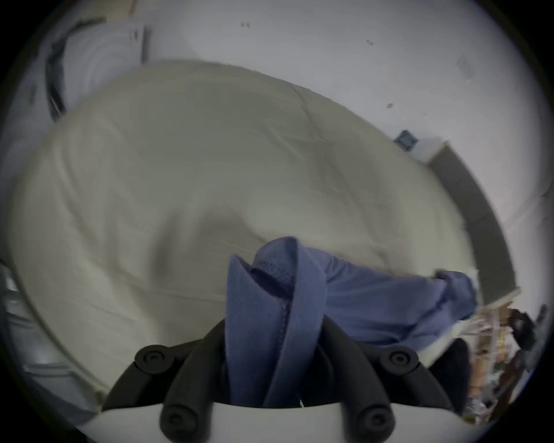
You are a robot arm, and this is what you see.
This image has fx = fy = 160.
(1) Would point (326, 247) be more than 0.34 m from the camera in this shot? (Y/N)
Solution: N.
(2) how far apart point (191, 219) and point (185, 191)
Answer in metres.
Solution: 0.043
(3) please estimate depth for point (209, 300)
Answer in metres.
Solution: 0.139
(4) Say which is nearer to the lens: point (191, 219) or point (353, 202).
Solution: point (191, 219)
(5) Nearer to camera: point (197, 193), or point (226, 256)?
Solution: point (226, 256)
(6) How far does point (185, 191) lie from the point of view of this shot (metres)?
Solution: 0.186
